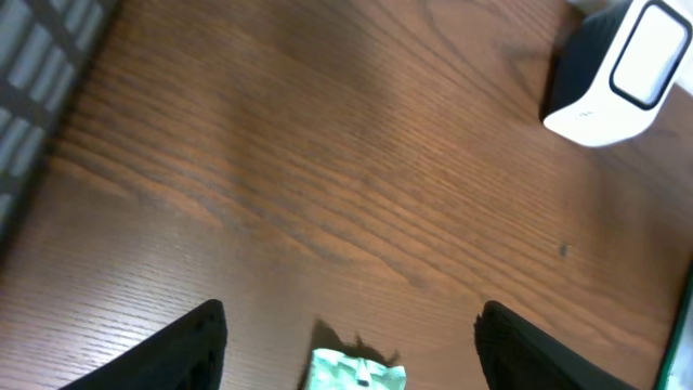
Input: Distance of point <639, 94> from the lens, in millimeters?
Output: 326mm
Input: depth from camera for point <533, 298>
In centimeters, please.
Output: 35.9cm
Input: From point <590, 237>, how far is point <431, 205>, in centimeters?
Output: 21.5cm
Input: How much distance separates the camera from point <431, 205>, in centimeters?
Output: 32.0cm
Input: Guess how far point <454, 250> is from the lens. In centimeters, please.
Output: 32.6cm
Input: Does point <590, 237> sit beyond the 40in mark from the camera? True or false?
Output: False
